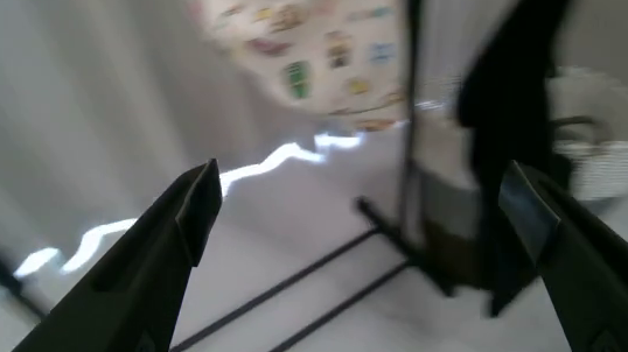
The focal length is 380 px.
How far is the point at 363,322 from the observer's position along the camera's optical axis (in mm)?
918

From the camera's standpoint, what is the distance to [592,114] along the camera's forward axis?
2.830 feet

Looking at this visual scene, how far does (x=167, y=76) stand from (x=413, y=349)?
41.45 inches

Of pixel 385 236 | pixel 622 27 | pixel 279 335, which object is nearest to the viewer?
pixel 279 335

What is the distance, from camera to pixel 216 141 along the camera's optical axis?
1.40 m

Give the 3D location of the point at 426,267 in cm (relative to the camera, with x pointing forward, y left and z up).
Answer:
(99.8, -29.9, -24.4)

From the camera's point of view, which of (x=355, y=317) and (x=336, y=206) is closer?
(x=355, y=317)

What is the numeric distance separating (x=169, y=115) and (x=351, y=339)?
2.910ft

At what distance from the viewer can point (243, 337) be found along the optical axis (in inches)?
36.16

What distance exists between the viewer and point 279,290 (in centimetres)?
100.5

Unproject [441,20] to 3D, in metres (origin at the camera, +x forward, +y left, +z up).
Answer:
(1.505, -0.507, 0.617)

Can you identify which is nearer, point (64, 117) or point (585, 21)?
point (64, 117)

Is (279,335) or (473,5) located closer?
(279,335)

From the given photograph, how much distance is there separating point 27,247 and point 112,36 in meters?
0.71

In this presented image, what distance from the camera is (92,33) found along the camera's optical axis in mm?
1053

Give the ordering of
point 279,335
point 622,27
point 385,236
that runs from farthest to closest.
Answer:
point 622,27 → point 385,236 → point 279,335

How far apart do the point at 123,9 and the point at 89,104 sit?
29.3 cm

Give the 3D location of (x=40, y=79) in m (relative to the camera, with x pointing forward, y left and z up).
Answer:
(1.056, 0.738, 0.260)

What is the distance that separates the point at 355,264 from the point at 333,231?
136 mm

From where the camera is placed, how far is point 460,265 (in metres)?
0.92

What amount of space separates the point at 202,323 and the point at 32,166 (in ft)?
2.28

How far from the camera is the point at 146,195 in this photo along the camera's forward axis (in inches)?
52.38

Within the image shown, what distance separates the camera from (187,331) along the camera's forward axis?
3.103 feet
